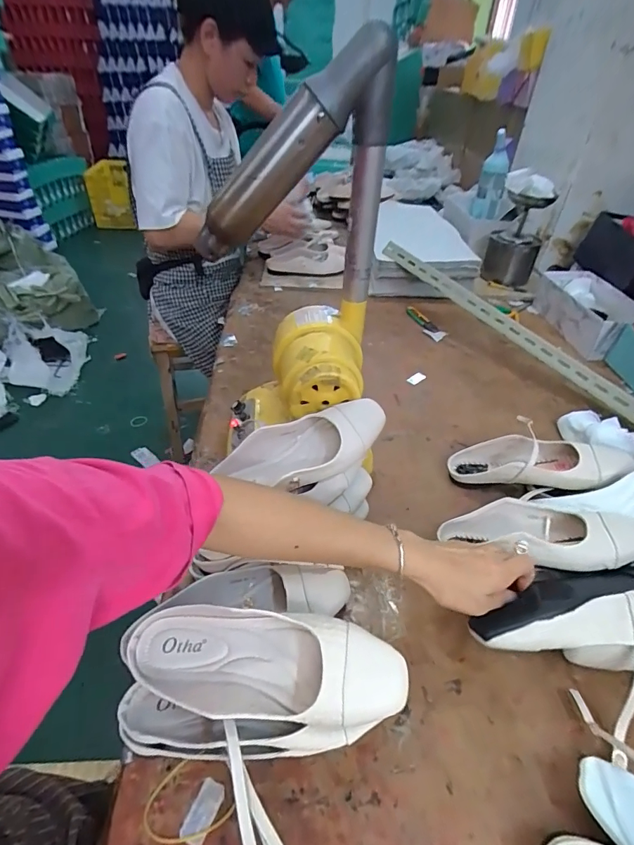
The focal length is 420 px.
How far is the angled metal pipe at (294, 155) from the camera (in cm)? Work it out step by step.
Edge pixels: (382, 22), (347, 298)
Real span across the view ~ 30.2 cm
Apparent span = sqrt((382 - 347)**2 + (298 - 22)**2) = 278 px
Distance = focal length * real span / apparent span = 420 * 30.2 / 278 = 45.6 cm
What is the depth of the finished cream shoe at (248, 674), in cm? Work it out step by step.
Edge pixels: (121, 657), (409, 674)
Real span across the view ~ 24.2 cm
Apparent span = sqrt((409 - 121)**2 + (674 - 657)**2) = 289 px
Distance = focal length * real span / apparent span = 420 * 24.2 / 289 = 35.2 cm
